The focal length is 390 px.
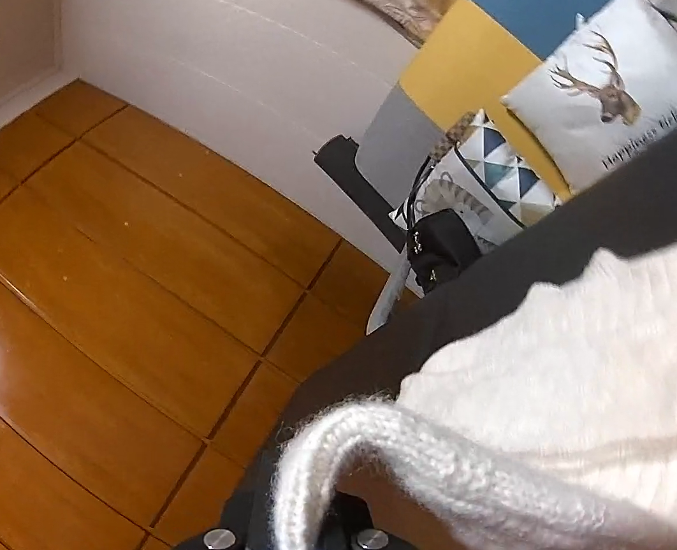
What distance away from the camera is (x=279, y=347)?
1536 millimetres

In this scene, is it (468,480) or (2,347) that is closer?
(468,480)

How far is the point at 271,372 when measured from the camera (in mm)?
1469

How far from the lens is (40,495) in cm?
87.6

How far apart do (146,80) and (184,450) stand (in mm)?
1814

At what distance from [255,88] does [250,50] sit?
0.183 m

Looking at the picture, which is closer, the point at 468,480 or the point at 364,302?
the point at 468,480

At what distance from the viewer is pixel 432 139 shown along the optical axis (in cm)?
112.6

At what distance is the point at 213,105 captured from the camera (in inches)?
67.14

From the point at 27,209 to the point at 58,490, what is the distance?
3.979 ft

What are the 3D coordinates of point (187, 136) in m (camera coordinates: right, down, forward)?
(-0.772, -0.774, 1.905)

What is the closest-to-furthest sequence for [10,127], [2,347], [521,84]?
[521,84]
[2,347]
[10,127]

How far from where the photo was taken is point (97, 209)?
149.0cm

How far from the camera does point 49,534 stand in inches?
32.33

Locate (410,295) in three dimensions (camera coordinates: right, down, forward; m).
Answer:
(0.347, 0.091, 1.870)

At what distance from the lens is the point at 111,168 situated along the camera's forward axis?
63.95 inches

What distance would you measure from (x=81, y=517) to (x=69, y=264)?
38.73 inches

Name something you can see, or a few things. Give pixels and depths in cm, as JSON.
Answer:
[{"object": "white sweater", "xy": [589, 420], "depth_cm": 23.3}]
